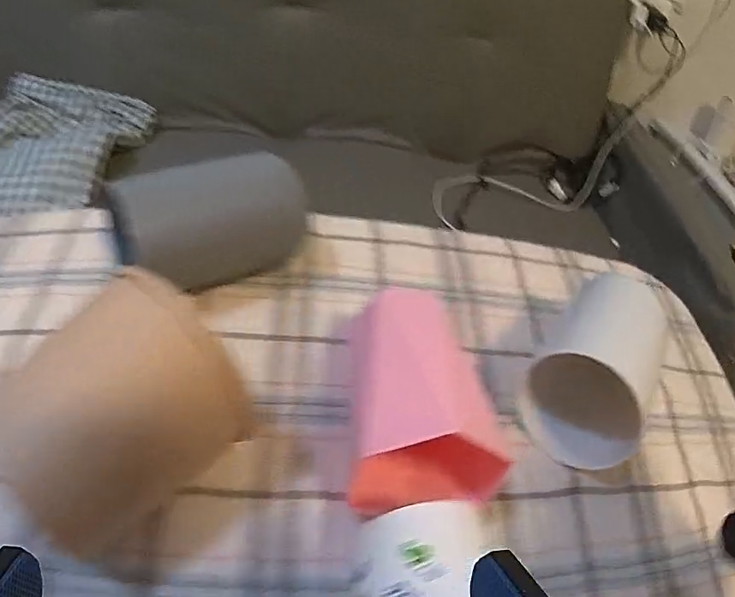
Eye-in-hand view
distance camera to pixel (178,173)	0.260 meters
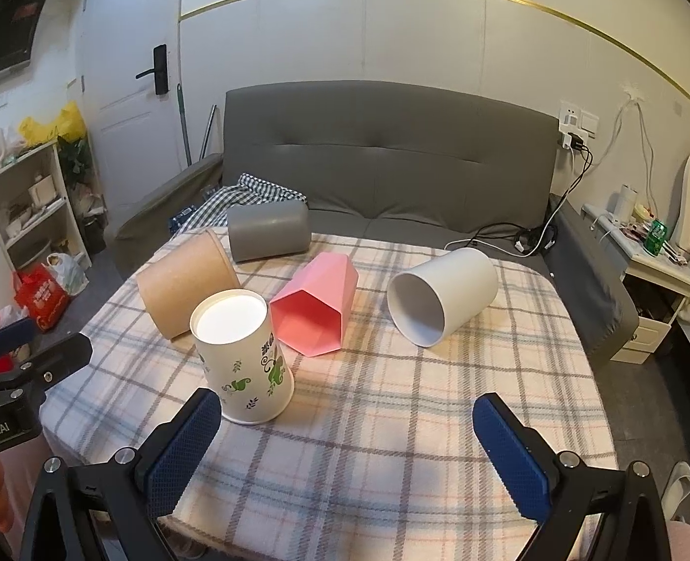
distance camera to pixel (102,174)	1.349 meters
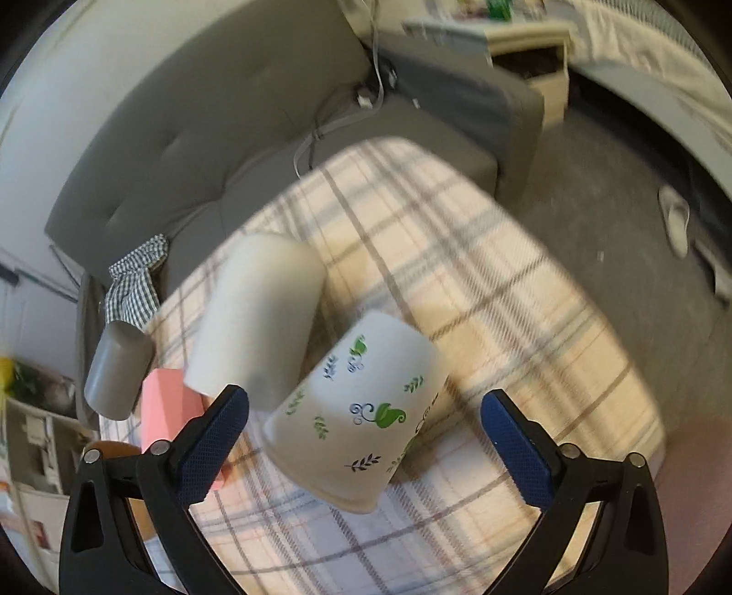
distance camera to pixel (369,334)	0.121 meters
